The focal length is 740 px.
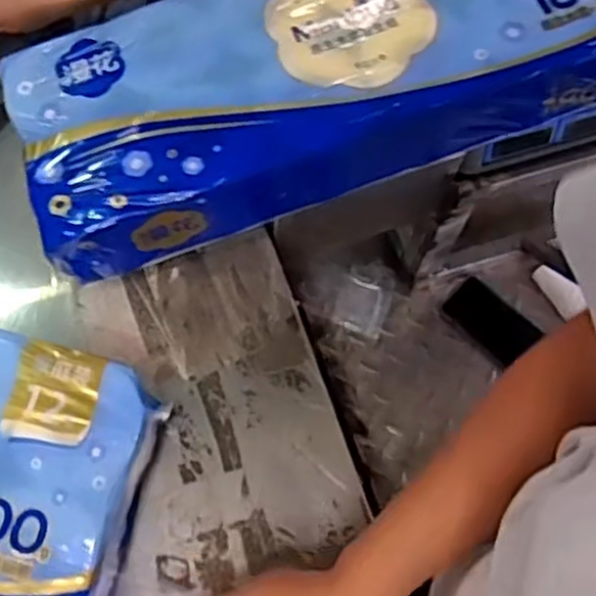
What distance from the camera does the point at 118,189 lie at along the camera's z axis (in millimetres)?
610

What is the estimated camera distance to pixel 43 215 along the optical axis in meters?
0.615

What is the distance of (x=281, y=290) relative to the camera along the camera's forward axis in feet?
2.518

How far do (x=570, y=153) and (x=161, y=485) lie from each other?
0.567 metres

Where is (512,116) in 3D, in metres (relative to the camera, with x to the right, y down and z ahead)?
(0.198, -0.172, 0.692)

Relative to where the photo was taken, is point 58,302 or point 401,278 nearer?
point 58,302

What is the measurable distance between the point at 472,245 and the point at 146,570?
2.227 feet

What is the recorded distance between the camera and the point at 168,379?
71.8cm

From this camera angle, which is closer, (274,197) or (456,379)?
(274,197)

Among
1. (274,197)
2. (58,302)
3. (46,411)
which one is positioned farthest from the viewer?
(58,302)

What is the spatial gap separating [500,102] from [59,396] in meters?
0.453

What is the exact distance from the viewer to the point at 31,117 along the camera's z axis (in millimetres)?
635

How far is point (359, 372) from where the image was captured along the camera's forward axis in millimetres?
1046

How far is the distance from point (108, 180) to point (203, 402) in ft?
0.769

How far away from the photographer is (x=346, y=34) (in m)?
0.648

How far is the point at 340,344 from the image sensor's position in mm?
1057

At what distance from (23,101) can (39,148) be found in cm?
5.8

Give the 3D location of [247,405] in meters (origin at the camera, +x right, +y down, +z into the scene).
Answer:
(-0.050, 0.099, 0.721)

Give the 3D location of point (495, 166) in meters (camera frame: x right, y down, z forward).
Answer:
(0.214, -0.148, 0.819)

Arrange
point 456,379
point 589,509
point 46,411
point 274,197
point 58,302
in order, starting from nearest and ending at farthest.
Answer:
point 589,509
point 46,411
point 274,197
point 58,302
point 456,379

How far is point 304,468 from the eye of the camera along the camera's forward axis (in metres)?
0.706

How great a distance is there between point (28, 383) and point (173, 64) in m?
0.302
